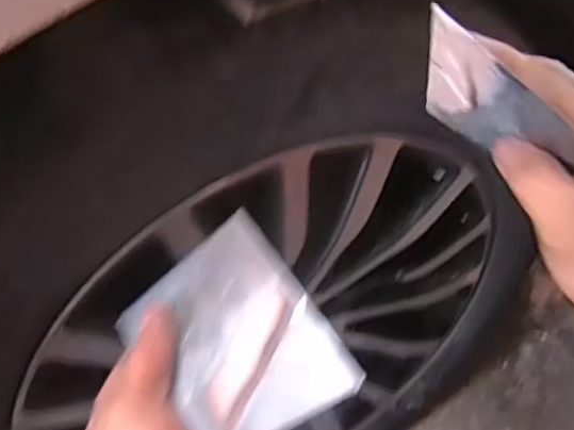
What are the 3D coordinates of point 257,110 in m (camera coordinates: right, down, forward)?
(-0.018, -0.064, 0.411)

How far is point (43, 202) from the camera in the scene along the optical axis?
1.298ft

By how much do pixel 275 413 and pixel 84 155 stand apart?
0.184 meters

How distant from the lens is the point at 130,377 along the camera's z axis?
333 mm

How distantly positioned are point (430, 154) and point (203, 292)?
30.3 cm

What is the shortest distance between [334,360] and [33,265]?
0.201 meters

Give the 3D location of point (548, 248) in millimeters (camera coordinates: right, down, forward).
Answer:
(118, 15, 288)

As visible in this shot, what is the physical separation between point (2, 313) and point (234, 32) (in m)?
0.223

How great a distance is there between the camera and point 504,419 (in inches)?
35.06

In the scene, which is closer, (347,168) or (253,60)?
(253,60)

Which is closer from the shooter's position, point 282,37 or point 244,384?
point 244,384

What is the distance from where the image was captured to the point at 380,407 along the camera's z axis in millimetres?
815

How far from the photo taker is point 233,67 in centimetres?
39.1

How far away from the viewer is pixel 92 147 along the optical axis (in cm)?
39.3

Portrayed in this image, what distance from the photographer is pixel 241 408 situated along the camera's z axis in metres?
0.336

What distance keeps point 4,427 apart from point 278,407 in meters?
0.256

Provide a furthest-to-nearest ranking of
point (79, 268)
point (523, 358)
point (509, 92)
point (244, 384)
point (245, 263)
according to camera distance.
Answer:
point (523, 358) → point (79, 268) → point (245, 263) → point (244, 384) → point (509, 92)

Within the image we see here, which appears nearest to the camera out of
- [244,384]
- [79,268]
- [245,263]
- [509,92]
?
[509,92]

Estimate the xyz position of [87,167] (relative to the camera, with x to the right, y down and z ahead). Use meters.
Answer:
(-0.115, -0.027, 0.396)

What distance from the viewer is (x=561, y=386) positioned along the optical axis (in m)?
0.886

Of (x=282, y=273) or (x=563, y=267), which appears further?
(x=282, y=273)

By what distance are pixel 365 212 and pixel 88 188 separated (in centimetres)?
23.2

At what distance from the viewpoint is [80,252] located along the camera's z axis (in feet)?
1.406
